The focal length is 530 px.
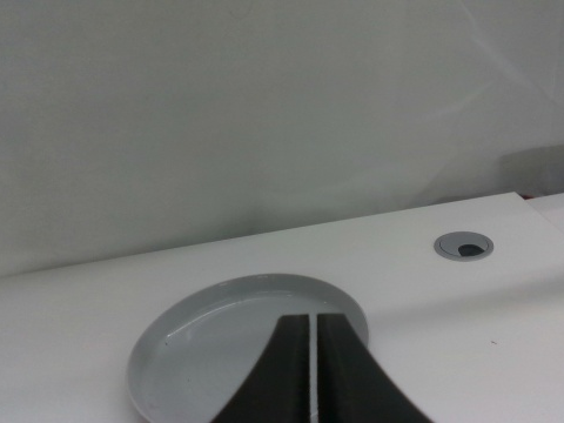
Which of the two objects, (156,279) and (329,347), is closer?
(329,347)

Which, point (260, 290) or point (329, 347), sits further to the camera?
point (260, 290)

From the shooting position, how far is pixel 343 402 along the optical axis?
7.9cm

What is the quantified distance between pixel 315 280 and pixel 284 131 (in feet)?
0.63

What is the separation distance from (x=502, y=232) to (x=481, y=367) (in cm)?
21.3

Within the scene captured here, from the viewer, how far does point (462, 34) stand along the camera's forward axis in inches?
23.01

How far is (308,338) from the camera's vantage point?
0.338 feet

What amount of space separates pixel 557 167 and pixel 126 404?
58.1 cm

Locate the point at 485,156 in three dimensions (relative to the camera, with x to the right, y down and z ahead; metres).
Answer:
(0.251, -0.067, 0.654)

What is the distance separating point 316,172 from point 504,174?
24.5 centimetres

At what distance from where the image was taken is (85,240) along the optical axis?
0.61 metres

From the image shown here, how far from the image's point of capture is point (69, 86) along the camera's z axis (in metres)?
0.54

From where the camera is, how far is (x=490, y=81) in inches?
24.19

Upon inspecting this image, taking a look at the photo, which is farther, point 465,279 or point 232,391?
point 465,279

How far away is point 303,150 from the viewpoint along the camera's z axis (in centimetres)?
60.6

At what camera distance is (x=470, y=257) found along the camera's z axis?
1.687 ft

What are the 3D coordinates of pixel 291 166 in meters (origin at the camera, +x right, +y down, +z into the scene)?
(0.012, -0.052, 0.611)
